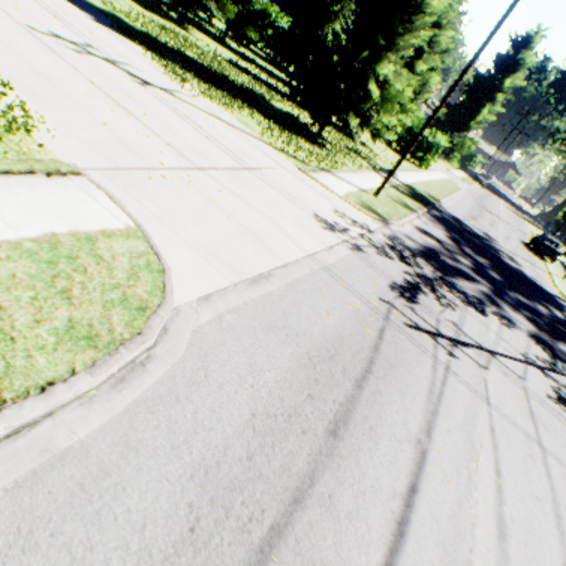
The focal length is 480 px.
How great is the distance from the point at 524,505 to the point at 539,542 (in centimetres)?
68

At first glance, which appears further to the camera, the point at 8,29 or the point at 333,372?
the point at 8,29

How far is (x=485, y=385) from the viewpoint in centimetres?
1049

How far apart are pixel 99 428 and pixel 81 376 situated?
55cm

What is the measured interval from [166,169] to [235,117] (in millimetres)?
8387

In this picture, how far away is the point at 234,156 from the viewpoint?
1377 centimetres

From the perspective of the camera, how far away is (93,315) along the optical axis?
523cm

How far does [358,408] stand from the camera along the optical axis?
6838 mm

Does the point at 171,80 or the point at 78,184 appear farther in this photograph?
the point at 171,80

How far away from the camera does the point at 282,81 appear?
34344 millimetres

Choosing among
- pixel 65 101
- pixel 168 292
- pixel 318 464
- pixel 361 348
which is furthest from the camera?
pixel 65 101

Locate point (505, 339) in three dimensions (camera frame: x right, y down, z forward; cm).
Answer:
(666, 178, 1446)

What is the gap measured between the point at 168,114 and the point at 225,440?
1074 cm

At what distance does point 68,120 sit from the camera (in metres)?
9.40

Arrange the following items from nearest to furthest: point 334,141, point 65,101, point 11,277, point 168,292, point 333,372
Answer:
point 11,277
point 168,292
point 333,372
point 65,101
point 334,141

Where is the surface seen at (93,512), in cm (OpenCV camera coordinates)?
(-149, 182, 352)

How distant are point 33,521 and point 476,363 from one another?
33.9 feet

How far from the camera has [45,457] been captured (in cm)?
369

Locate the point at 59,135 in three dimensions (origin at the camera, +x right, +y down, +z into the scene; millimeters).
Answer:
(-3902, -2492, 8662)

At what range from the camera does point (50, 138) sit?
8375mm

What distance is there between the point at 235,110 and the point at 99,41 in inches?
196

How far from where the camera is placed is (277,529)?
433 centimetres

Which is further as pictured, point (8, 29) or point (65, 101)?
point (8, 29)
